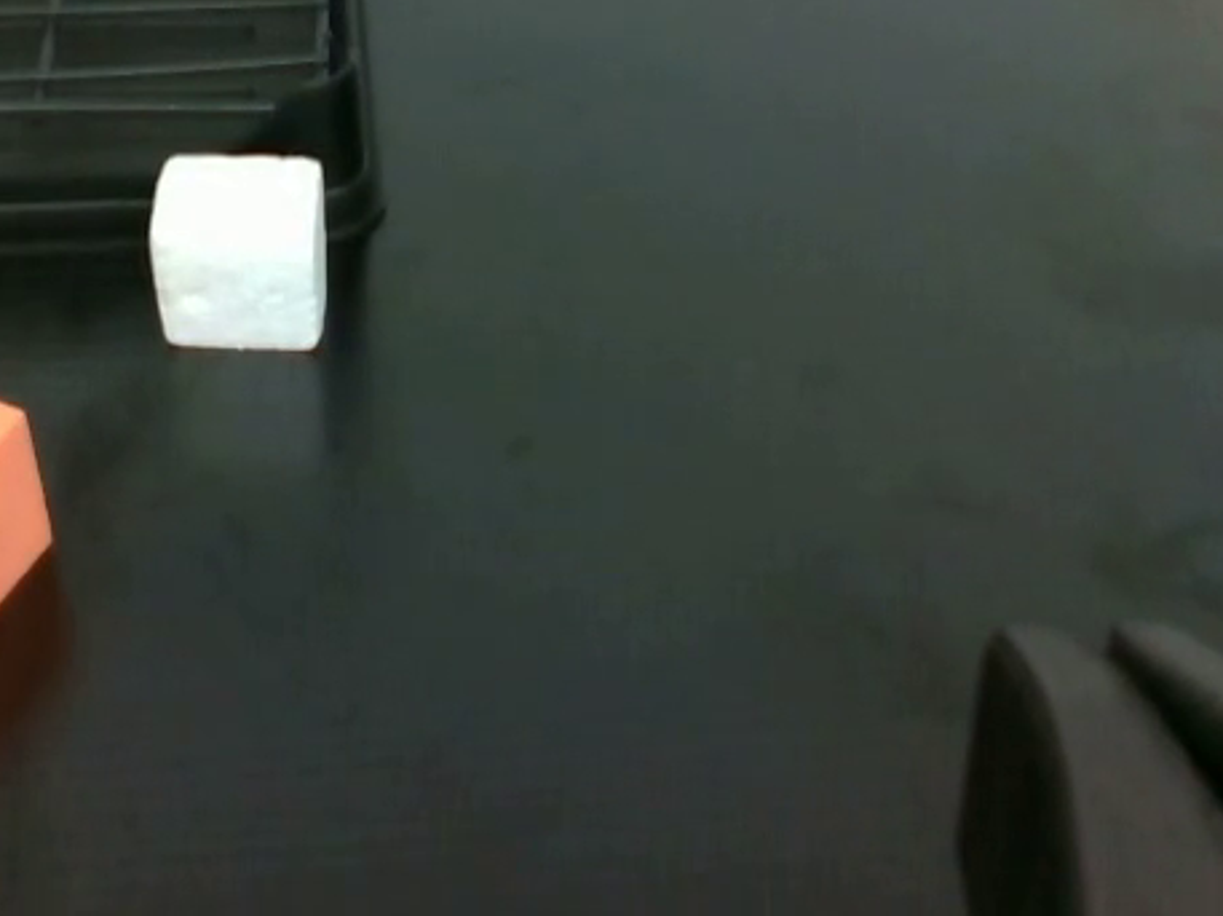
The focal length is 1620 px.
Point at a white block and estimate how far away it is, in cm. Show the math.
Location: (234, 226)
Endpoints: (238, 156), (238, 349)
Size in the image = 349 − 156 = 193 px
True size ≈ 4.4 cm
Distance = focal length × true size ÷ size in the image = 1620 × 4.4 ÷ 193 = 36.9 cm
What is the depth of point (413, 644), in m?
0.31
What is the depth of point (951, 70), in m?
0.48
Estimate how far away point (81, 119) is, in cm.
40.3
